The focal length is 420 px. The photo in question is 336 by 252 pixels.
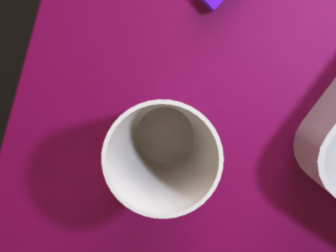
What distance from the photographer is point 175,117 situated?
393mm

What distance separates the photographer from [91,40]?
1.268ft

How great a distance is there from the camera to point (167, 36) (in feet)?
1.264

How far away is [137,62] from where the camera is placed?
1.277 ft

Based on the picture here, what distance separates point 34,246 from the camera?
41.8 cm

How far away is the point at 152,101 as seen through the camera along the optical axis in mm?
288

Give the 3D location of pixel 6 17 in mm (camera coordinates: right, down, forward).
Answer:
(-394, -265, 1017)

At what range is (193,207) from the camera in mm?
300

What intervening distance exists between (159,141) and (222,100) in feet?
0.233

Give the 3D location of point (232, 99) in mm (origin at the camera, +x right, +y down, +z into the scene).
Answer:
(61, -25, 393)

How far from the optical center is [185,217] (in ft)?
1.350
